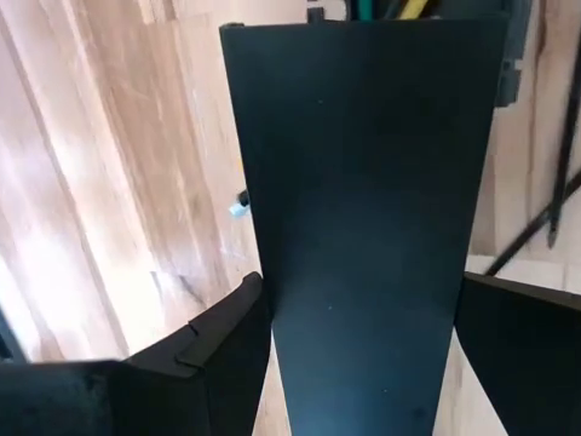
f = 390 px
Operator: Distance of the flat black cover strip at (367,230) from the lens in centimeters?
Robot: 8.6
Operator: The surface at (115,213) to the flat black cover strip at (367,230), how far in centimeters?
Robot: 18.2
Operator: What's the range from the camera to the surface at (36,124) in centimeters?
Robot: 22.6
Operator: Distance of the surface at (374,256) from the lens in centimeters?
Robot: 8.9
